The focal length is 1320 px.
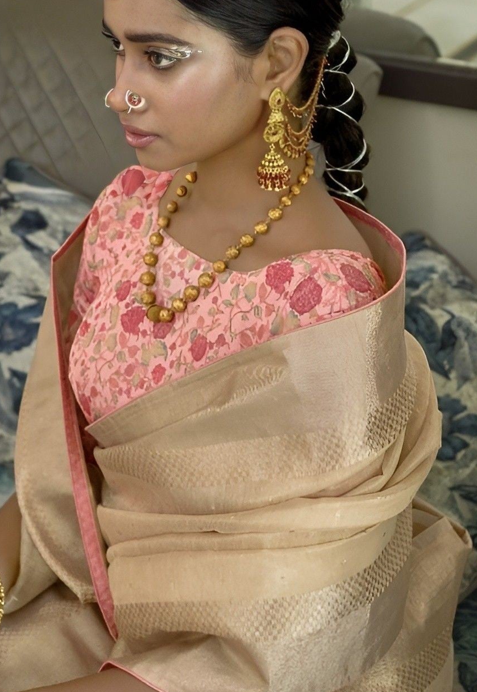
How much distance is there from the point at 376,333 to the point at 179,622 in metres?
0.33

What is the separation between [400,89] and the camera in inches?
88.5

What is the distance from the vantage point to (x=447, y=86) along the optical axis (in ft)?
7.20

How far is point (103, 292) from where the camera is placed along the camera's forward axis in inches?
57.3

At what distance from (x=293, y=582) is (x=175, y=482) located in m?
0.16

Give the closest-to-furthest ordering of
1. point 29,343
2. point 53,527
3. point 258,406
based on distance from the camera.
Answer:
1. point 258,406
2. point 53,527
3. point 29,343

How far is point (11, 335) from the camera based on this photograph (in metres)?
2.01

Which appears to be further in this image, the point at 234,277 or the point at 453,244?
the point at 453,244

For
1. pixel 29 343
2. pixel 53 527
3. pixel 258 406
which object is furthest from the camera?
pixel 29 343

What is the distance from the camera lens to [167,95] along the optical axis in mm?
1246

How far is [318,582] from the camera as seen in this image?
47.9 inches

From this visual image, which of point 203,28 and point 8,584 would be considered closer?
point 203,28

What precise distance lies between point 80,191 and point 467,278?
664 mm

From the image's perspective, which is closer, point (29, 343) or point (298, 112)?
point (298, 112)

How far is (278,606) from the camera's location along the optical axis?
121cm

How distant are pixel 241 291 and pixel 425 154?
3.53ft

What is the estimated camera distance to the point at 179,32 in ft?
4.02

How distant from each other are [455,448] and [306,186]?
600mm

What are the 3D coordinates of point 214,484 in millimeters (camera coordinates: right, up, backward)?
(-23, -132, -1259)

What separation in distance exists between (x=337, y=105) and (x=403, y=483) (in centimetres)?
40

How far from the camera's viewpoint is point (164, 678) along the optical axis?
124 centimetres

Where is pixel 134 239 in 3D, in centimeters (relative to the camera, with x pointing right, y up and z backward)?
(-11, 12, -146)

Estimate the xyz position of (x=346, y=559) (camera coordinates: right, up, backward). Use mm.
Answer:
(100, -198, -1227)
